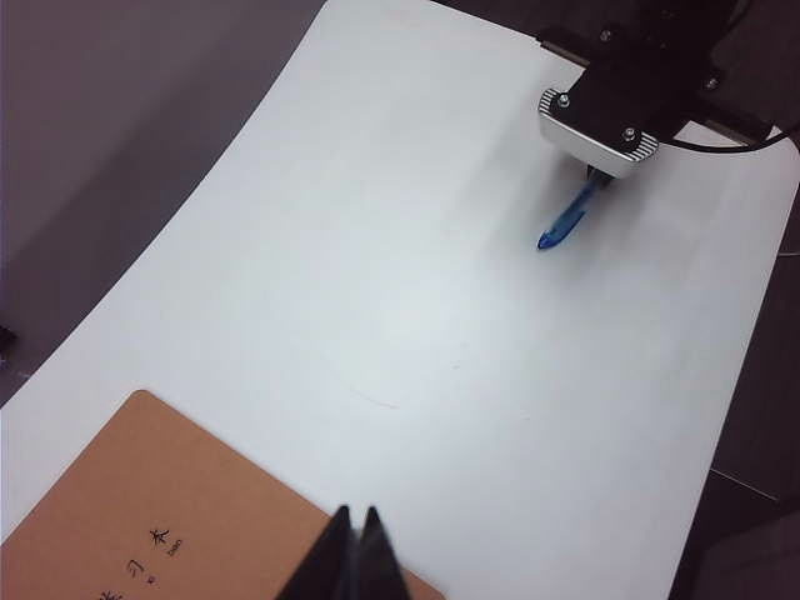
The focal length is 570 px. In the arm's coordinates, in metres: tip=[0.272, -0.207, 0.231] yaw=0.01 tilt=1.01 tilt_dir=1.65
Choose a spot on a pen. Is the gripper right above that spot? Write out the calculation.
Pen: pixel (563, 223)
Spot straight below the gripper: (440, 591)
Error right in the image ≈ 0.098 m
Error up in the image ≈ 0.254 m
Image right, in the arm's axes = (cos(yaw), sin(yaw)) = (cos(0.01), sin(0.01)) = (1.000, 0.010)
Image up, in the arm's axes = (-sin(yaw), cos(yaw)) = (-0.010, 1.000)
Move = error right × image right + error up × image up = 0.098 × (1.000, 0.010) + 0.254 × (-0.010, 1.000) = (0.095, 0.255) m
Goal = tip + move = (0.272, -0.207) + (0.095, 0.255) = (0.367, 0.048) m
Length of the move = √(0.095² + 0.255²) = 0.272 m
Lined up (within 0.02 m)? 0.272 ≥ 0.02, so no
